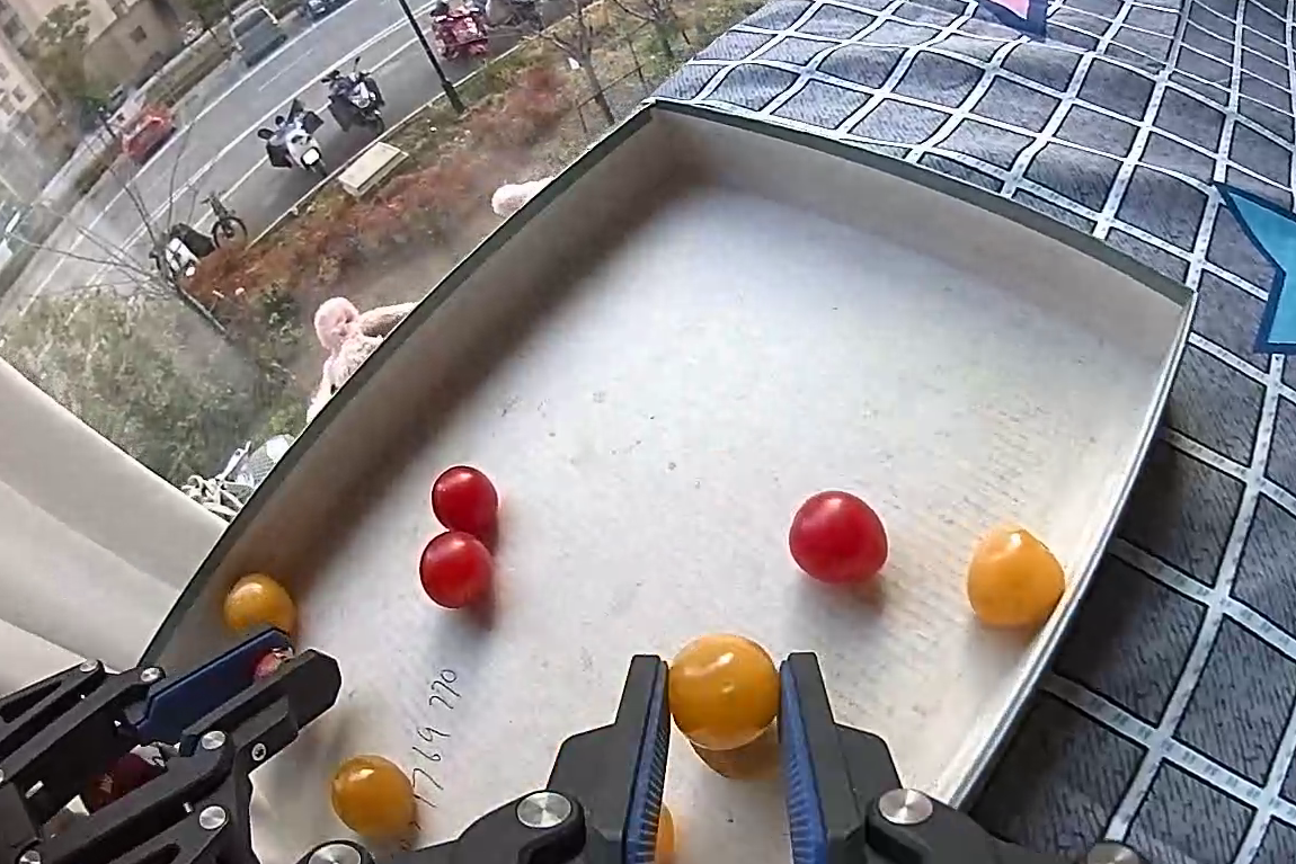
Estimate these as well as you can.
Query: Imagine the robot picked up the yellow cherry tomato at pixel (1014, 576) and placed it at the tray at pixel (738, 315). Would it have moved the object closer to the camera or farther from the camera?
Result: farther
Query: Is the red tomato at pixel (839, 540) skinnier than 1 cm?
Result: No
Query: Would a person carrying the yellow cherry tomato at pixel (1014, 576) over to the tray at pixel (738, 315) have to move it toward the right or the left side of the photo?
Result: left
